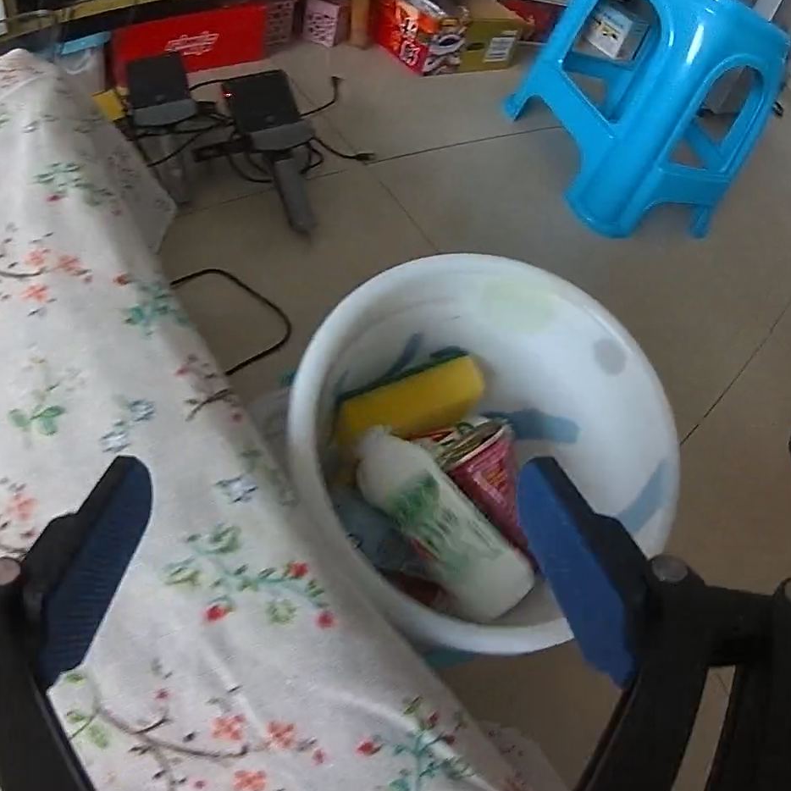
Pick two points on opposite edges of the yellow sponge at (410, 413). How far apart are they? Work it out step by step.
Physical size ≈ 3.9 cm
Opposite edges: (395, 375), (420, 436)
Apparent size = √((420 − 395)² + (436 − 375)²) = 66 px
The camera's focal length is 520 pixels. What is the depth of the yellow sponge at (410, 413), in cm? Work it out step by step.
Distance = focal length × physical size / apparent size = 520 × 3.9 / 66 = 30.7 cm
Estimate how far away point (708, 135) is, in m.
0.828
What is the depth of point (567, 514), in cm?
8.6
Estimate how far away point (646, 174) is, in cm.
69.3
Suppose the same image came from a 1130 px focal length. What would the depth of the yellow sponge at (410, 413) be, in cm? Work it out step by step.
Distance = focal length × physical size / apparent size = 1130 × 3.9 / 66 = 66.8 cm
